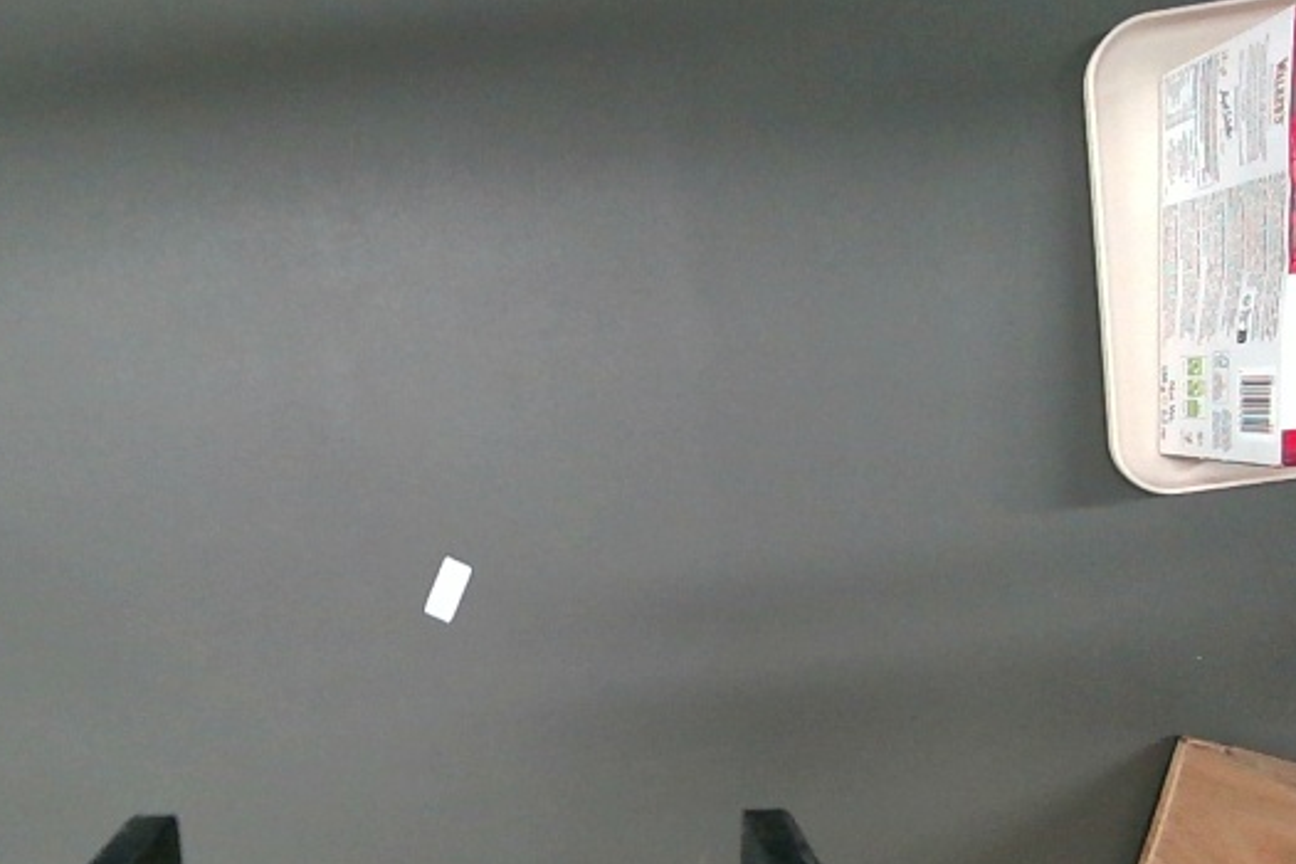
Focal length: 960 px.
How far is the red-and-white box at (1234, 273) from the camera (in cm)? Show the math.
Real size ≈ 20.5 cm
Edges: (1234, 40), (1234, 460)
Size in pixels = 460 − 40 = 420 px
Distance = focal length × real size / size in pixels = 960 × 20.5 / 420 = 46.9 cm
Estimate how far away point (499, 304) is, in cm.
55.6
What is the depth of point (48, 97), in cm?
54.9
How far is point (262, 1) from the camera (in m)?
0.540
